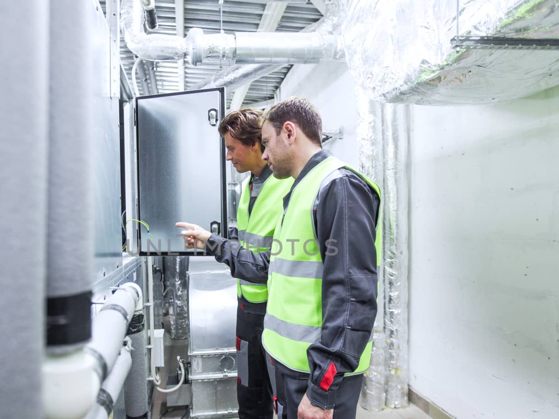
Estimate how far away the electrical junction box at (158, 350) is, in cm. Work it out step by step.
Edges: (158, 328), (158, 367)
Physical span ≈ 21.0 cm
Span in pixels = 367 - 328 = 39 px
Focal length ≈ 350 px
Distance = focal length · physical span / span in pixels = 350 · 21.0 / 39 = 188.5 cm
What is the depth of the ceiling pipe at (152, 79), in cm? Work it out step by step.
Edges: (149, 61), (154, 94)
Physical span ≈ 25.7 cm
Span in pixels = √((154 - 149)² + (94 - 61)²) = 33 px
Distance = focal length · physical span / span in pixels = 350 · 25.7 / 33 = 272.6 cm
